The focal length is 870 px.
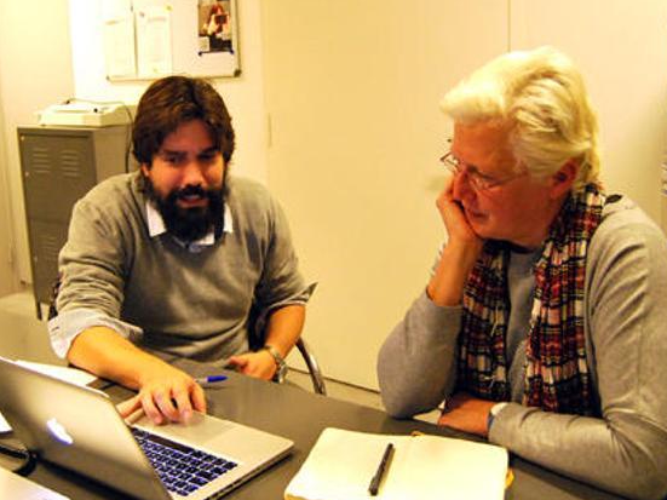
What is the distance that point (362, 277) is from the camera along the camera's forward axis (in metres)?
3.68

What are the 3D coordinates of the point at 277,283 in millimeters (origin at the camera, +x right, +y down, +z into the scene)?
(-145, 88, 2256)

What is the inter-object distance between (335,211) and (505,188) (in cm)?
233

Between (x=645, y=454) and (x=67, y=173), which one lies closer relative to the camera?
(x=645, y=454)

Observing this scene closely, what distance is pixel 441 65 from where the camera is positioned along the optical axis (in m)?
3.28

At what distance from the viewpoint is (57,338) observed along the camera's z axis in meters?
1.83

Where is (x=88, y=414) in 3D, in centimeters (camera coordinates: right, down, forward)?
(-32, 22, 113)

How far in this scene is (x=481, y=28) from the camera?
316cm

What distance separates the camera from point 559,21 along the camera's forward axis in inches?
118

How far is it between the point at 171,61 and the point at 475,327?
3.04 meters

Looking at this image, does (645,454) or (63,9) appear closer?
(645,454)

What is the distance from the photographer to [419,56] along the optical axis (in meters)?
3.33

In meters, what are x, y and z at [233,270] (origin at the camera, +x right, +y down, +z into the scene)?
(-0.25, 0.05, 2.13)

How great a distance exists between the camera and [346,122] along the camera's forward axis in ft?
11.8

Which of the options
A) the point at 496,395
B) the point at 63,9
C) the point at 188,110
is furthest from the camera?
the point at 63,9

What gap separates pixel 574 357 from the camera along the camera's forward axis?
1.41 m

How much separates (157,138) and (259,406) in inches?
30.1

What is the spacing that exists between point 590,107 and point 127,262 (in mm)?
1112

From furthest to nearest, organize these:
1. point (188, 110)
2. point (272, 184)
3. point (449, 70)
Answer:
point (272, 184) → point (449, 70) → point (188, 110)

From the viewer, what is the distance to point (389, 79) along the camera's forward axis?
11.3 feet

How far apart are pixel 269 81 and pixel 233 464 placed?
2734mm

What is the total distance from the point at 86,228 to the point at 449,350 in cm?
94

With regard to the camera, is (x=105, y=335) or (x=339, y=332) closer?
(x=105, y=335)
